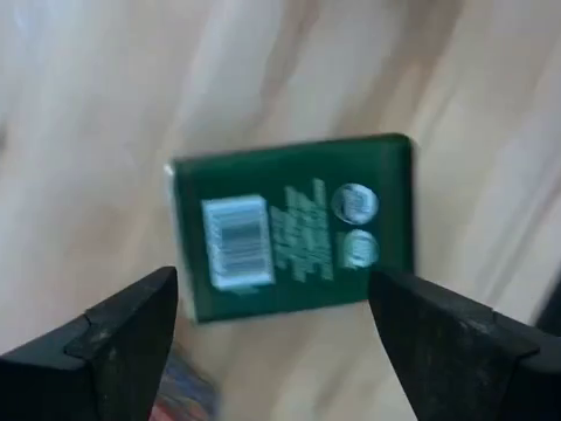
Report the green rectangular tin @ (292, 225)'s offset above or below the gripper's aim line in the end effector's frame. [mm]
9 mm up.
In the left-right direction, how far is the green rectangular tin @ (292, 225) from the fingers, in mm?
9 mm right.
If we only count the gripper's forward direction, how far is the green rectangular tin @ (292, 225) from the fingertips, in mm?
20 mm.
